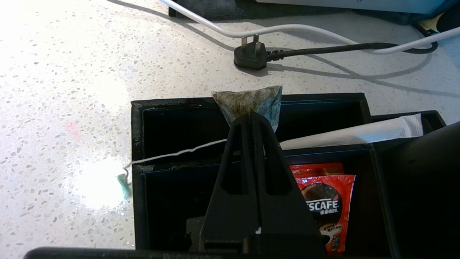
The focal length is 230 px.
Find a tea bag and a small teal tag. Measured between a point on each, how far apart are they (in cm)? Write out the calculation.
Tea bag: pixel (251, 102), depth: about 13.5 cm
Small teal tag: pixel (123, 181), depth: about 20.6 cm
Gap across the image: about 12.3 cm
Depth gap = 20.6 - 13.5 = 7.1 cm
Straight-line distance = sqrt(gap across the image^2 + depth gap^2) = sqrt(12.3^2 + 7.1^2) = 14.2 cm
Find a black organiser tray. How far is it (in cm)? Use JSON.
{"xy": [138, 144], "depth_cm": 13.9}
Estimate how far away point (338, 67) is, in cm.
31.4
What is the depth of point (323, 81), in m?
0.30
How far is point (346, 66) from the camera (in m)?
0.32
